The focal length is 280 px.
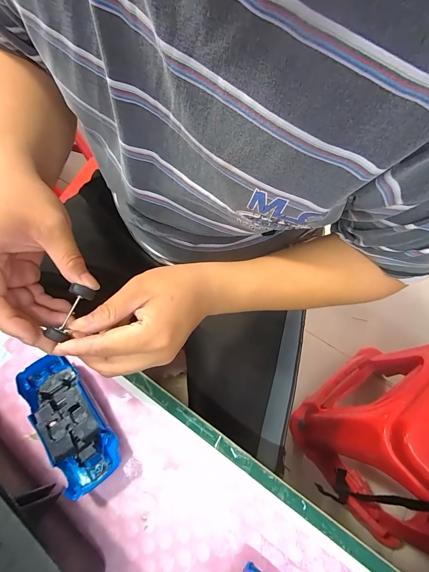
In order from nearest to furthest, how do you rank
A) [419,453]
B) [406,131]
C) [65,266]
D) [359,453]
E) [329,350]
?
[406,131]
[65,266]
[419,453]
[359,453]
[329,350]

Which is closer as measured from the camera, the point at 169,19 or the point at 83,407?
the point at 169,19

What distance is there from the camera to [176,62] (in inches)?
7.20

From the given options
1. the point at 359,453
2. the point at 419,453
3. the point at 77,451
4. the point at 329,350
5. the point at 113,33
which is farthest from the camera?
the point at 329,350

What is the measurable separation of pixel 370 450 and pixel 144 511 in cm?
47.6

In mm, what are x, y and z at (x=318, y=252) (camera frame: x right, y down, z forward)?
(112, -36, 304)

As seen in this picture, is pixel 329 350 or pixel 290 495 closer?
pixel 290 495

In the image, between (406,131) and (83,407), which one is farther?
(83,407)

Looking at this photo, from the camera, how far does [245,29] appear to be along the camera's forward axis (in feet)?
0.515

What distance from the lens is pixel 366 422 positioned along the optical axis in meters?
0.590

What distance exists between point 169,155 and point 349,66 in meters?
0.157

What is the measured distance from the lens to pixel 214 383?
42.4cm

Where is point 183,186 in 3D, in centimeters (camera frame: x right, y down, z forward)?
(-3.1, -9.8, 28.0)

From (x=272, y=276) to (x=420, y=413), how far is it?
0.431 meters

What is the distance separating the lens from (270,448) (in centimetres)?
39.4

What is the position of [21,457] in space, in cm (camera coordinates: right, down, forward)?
(-20.0, 17.7, 29.4)

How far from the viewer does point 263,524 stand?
26.8 cm

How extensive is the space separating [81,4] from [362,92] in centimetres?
19.2

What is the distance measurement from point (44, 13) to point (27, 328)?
230 millimetres

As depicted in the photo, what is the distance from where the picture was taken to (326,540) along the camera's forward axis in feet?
0.861

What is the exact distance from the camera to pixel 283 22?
5.86 inches

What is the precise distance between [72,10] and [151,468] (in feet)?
1.264

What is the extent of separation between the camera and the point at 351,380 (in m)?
0.844
